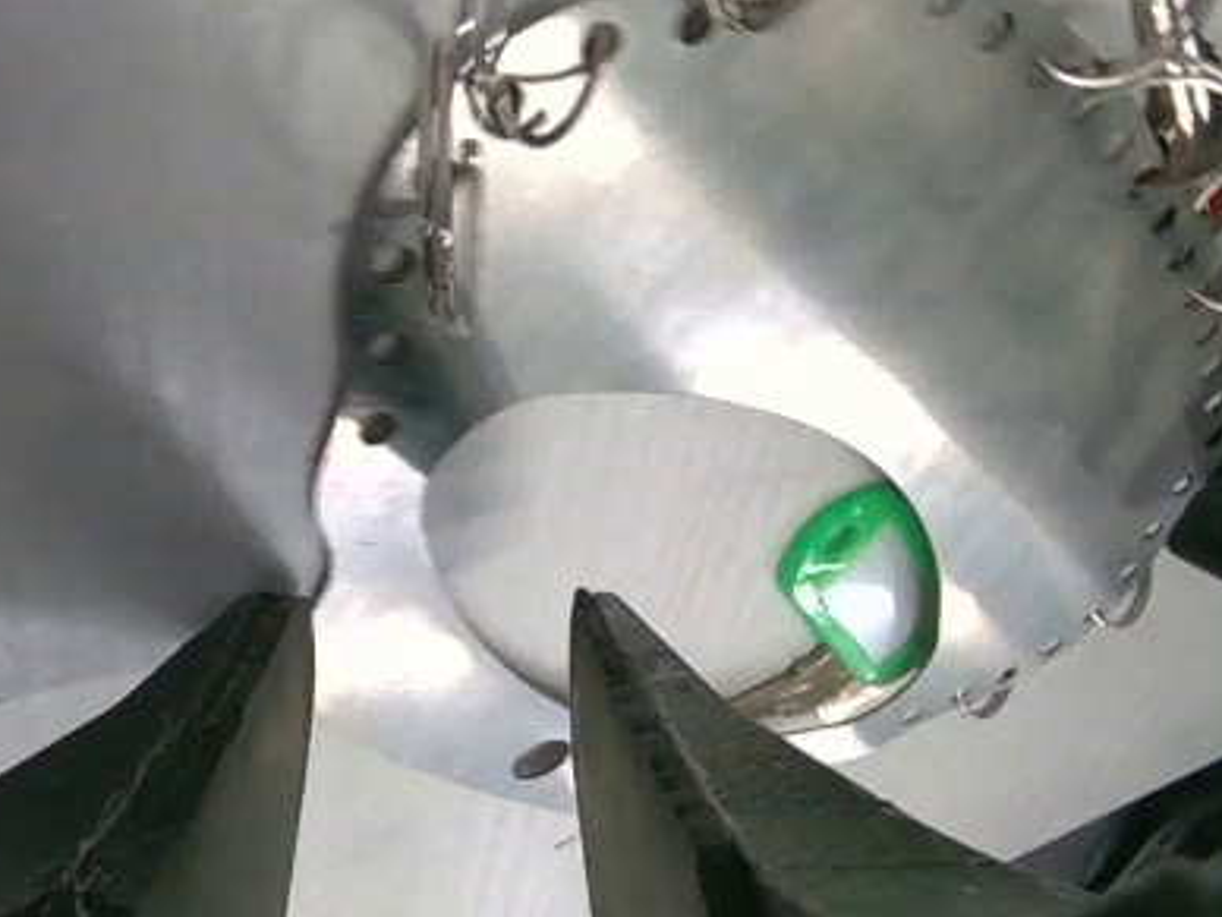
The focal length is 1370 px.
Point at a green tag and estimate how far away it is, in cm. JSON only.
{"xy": [858, 565], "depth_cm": 19.2}
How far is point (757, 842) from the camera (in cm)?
8.0
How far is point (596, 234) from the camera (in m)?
0.134
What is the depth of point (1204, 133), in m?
0.160
